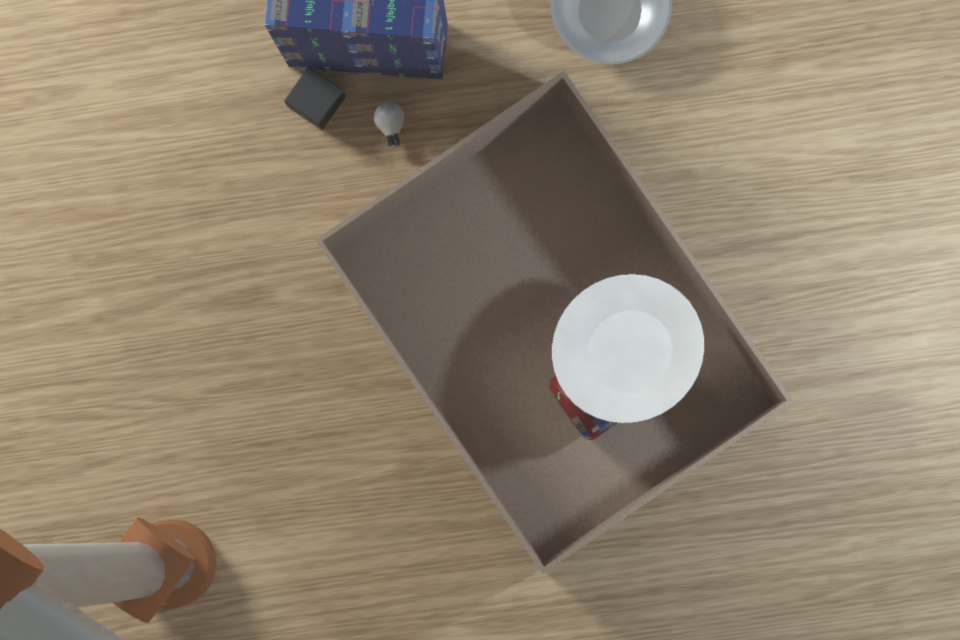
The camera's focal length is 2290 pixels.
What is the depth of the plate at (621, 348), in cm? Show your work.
Real span: about 15.2 cm
Opposite edges: (552, 348), (703, 348)
Span in pixels = 703 - 552 = 151 px
Depth = focal length * real span / span in pixels = 2290 * 15.2 / 151 = 230.5 cm
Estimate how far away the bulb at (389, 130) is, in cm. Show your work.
Real span: about 4.8 cm
Opposite edges: (389, 102), (389, 148)
Span in pixels = 148 - 102 = 46 px
Depth = focal length * real span / span in pixels = 2290 * 4.8 / 46 = 239.0 cm
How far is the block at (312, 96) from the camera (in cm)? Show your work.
Real span: about 4.9 cm
Opposite edges: (295, 85), (334, 111)
Span in pixels = sqrt((334 - 295)^2 + (111 - 85)^2) = 47 px
Depth = focal length * real span / span in pixels = 2290 * 4.9 / 47 = 238.7 cm
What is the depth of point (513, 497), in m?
2.372
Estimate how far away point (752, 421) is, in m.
2.319
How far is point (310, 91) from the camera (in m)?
2.365
